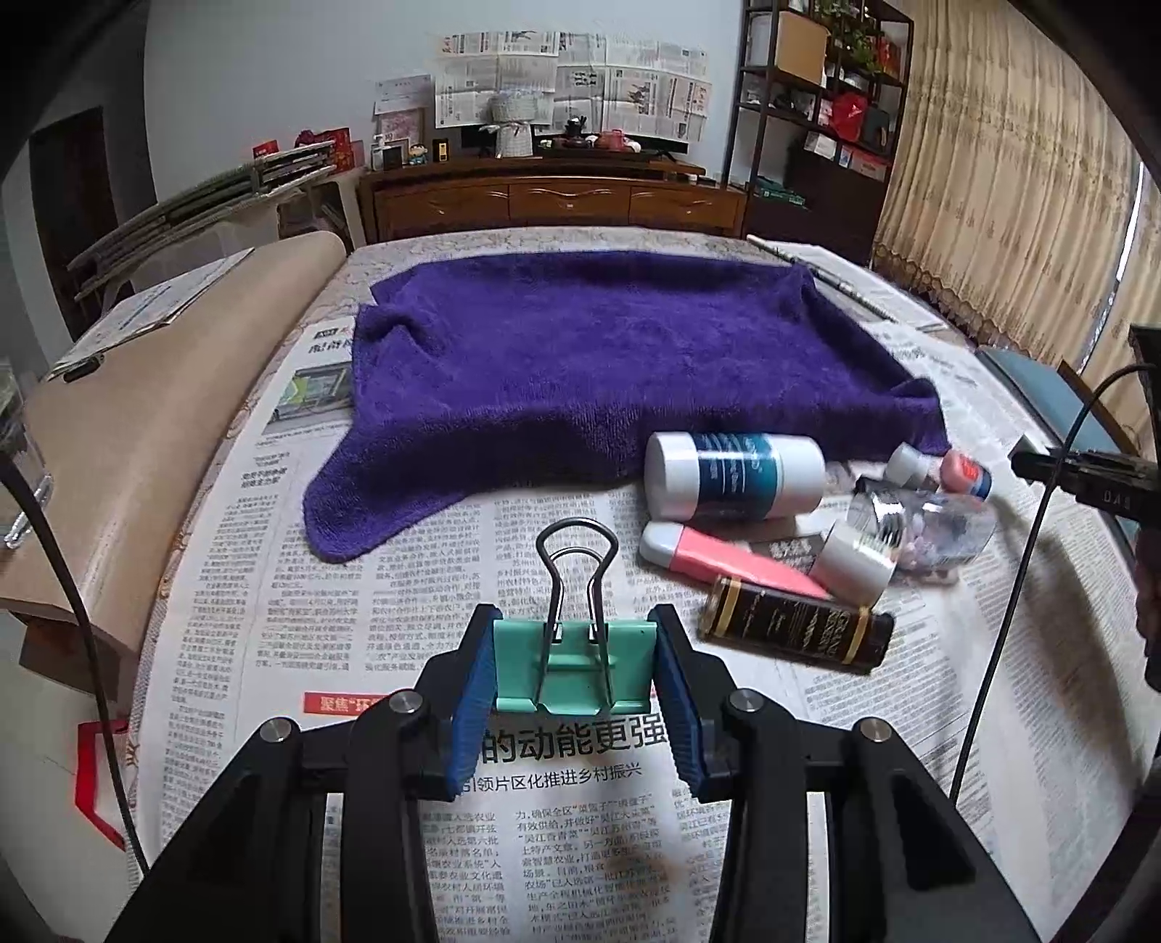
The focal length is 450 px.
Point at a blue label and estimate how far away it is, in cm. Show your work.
Location: (735, 466)
Edge pixels: (735, 434), (735, 519)
Apparent size = 519 − 434 = 85 px
True size ≈ 3.4 cm
Depth = focal length × true size / apparent size = 450 × 3.4 / 85 = 18.0 cm
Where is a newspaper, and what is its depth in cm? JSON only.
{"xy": [574, 833], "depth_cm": 10.8}
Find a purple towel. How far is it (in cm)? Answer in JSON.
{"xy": [501, 371], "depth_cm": 24.8}
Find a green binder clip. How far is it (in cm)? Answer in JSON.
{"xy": [574, 669], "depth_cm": 10.8}
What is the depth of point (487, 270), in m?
0.303
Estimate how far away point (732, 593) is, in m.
0.148
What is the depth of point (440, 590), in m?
0.162
